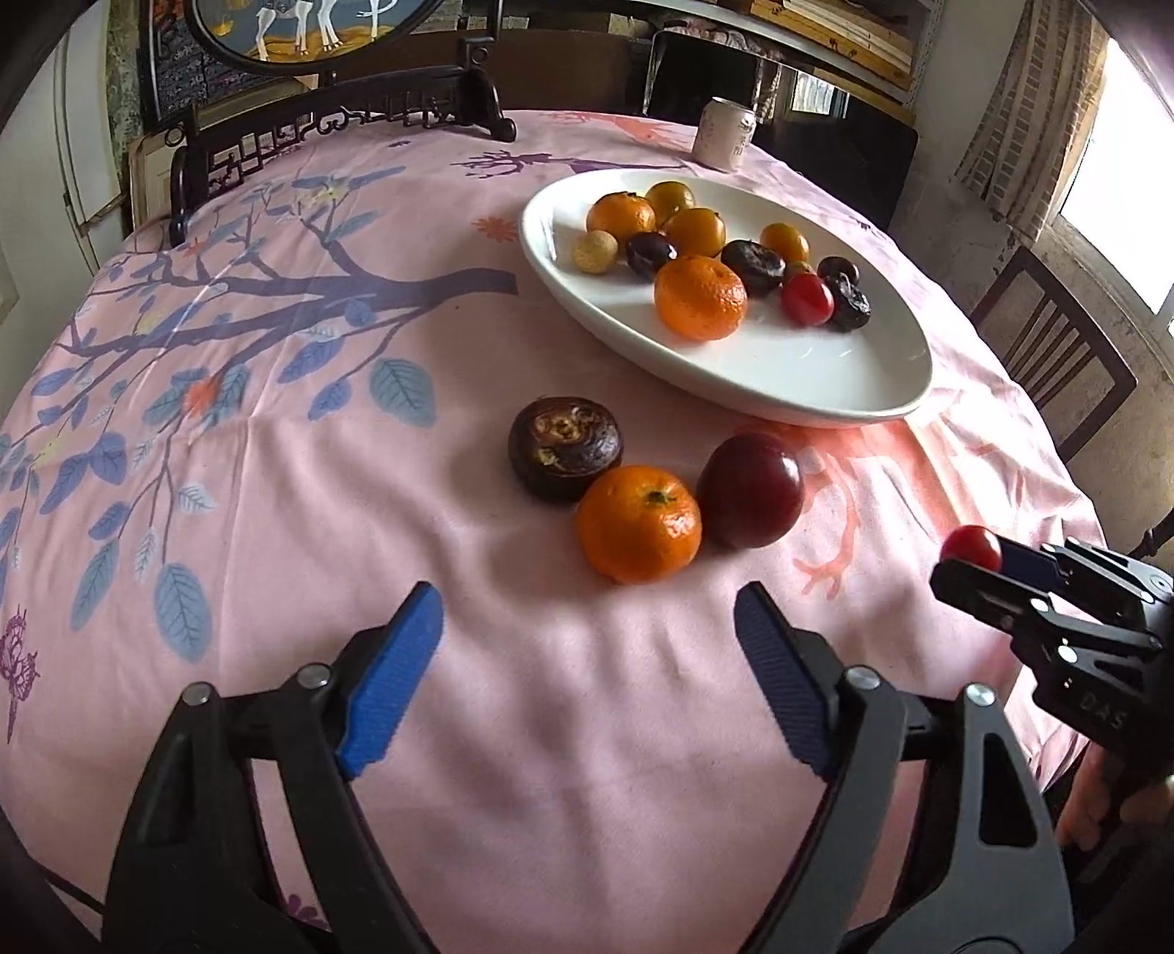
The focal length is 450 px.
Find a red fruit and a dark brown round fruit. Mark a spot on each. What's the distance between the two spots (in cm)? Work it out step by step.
Red fruit: at (752, 485), depth ≈ 13.6 cm
Dark brown round fruit: at (564, 442), depth ≈ 14.9 cm
Difference in the image plane ≈ 6.1 cm
Depth difference = 14.9 − 13.6 = 1.3 cm
Straight-line distance = √(difference in the image plane² + depth difference²) = √(6.1² + 1.3²) = 6.2 cm
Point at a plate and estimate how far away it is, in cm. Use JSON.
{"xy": [772, 369], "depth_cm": 20.8}
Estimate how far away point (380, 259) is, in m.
0.227
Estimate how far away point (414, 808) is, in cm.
9.1
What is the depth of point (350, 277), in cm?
21.6
